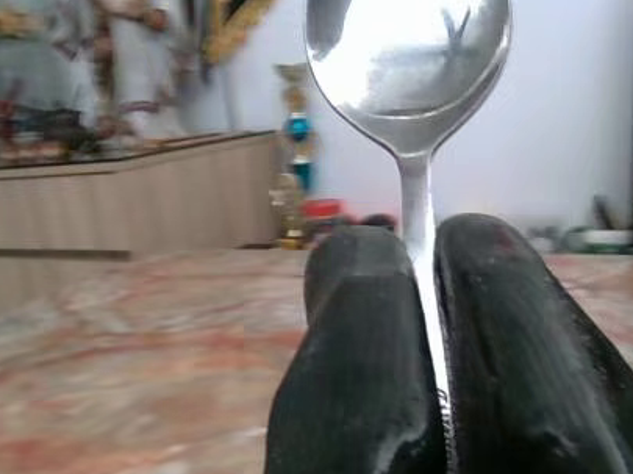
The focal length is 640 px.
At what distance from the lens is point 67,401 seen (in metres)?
0.564

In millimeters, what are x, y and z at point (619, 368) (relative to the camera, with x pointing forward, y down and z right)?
(67, 15, 34)

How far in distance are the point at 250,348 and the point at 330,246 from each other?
0.559 m

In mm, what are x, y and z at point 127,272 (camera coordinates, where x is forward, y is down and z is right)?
(1007, 58, -301)

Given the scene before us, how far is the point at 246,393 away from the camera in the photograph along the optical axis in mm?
538

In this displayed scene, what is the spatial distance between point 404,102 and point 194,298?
76.7 centimetres

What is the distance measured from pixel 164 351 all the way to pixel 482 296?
24.57 inches

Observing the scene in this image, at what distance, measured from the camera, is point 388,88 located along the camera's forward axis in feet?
0.366

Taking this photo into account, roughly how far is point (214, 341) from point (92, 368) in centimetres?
12.5

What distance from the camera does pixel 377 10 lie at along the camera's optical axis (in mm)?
112

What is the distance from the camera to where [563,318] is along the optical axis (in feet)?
0.222

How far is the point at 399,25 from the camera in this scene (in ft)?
0.364

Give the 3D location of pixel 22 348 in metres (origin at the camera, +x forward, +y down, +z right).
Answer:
(0.752, 0.133, -0.350)

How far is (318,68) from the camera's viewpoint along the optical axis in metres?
0.114

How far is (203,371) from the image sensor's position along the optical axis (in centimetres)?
59.3

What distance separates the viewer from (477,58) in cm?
10.9

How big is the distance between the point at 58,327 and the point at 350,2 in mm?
787
